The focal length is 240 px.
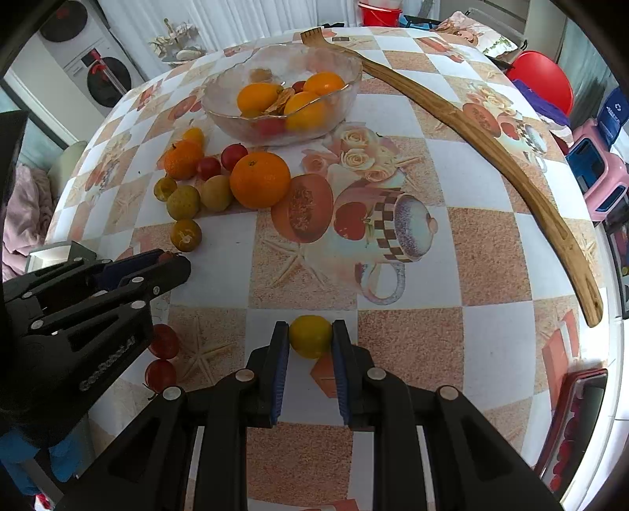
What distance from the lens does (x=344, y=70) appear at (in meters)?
0.152

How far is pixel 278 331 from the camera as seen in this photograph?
0.105 m

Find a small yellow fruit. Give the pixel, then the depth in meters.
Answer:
[311, 336], 0.108 meters

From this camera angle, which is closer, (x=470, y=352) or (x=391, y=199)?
(x=470, y=352)

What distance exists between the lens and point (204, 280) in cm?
15.1

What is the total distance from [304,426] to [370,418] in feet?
0.239

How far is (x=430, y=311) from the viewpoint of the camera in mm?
123

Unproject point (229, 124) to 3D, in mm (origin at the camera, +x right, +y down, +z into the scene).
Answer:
(-54, -99, 139)

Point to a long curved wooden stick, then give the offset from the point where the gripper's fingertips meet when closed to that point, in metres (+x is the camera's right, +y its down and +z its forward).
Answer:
(504,164), offset (0.155, -0.120, 0.003)

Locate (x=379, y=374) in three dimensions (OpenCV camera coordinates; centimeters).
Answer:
(2.4, 3.5, 7.3)

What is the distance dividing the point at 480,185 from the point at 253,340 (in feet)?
0.627

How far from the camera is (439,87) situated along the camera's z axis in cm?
17.8

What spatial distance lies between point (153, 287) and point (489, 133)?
290mm

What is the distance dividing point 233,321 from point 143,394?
10.2 centimetres

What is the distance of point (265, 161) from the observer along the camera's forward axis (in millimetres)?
136

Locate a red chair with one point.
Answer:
[547, 85]

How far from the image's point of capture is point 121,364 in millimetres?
61

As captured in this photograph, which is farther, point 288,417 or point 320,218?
point 320,218

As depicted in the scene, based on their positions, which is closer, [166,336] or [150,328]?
[150,328]

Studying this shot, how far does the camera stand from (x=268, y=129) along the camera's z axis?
13.9 cm
